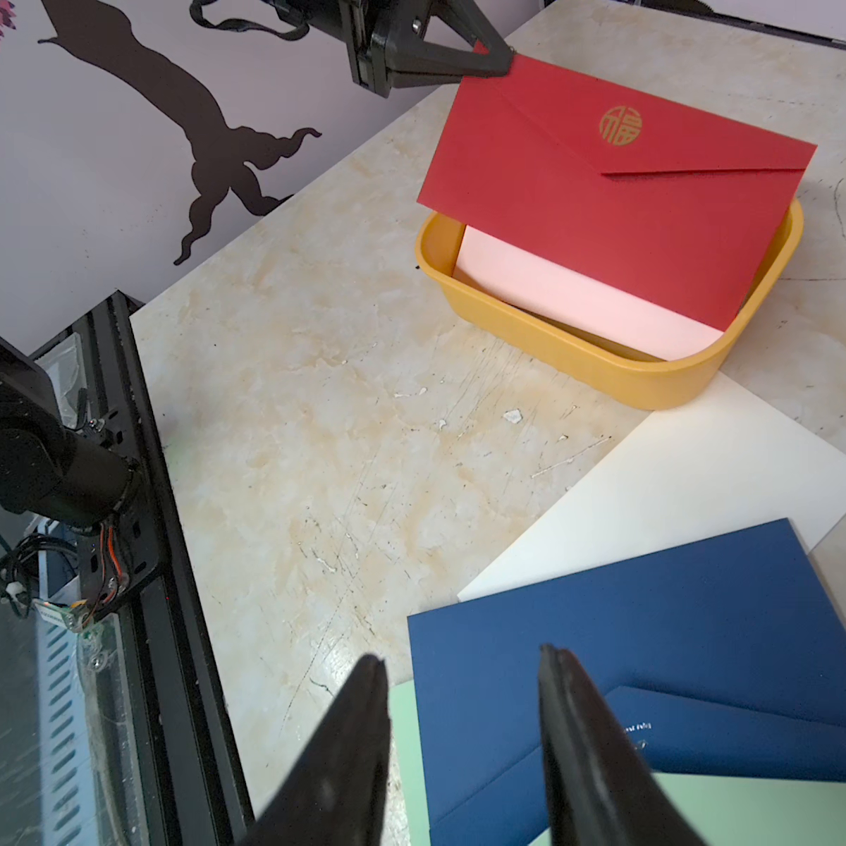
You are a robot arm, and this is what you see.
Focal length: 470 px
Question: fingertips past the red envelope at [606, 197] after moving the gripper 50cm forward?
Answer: yes

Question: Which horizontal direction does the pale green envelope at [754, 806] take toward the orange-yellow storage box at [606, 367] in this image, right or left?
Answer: left

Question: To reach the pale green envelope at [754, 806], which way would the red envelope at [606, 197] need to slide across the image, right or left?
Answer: right

